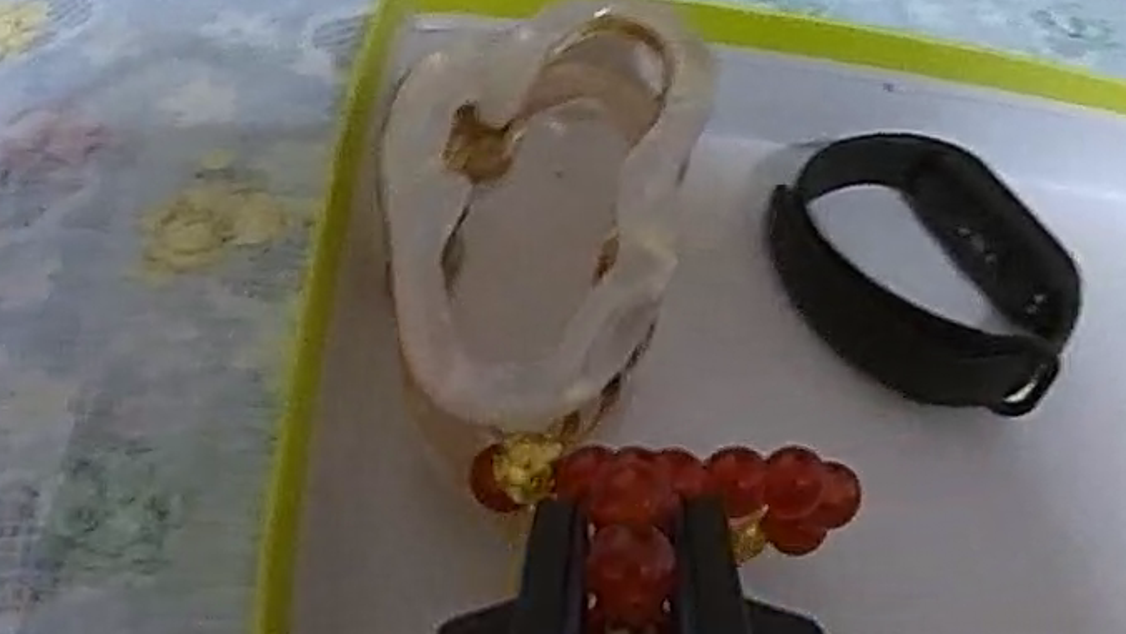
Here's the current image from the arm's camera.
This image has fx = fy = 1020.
(1) If the black wristband were nudged away from the picture's centre line, which way would it travel, left or right?
Solution: Right.
(2) Suppose the planner flips the frame vertically. Which side, left or right, holds the black wristband?
Solution: Right.
